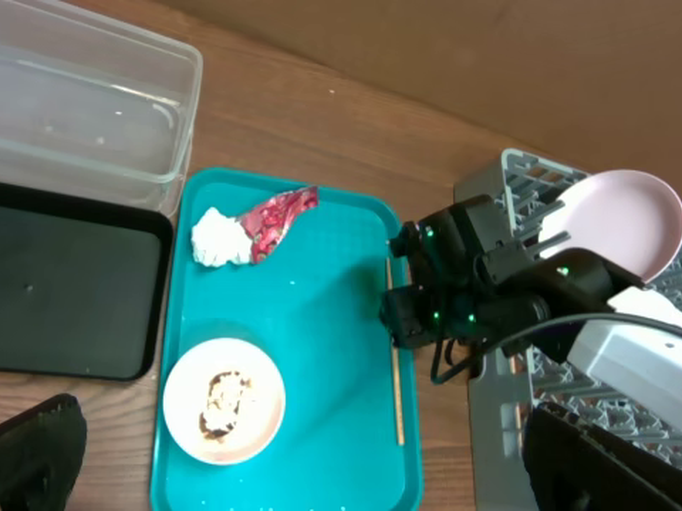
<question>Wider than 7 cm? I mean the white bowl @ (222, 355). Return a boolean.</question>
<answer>true</answer>
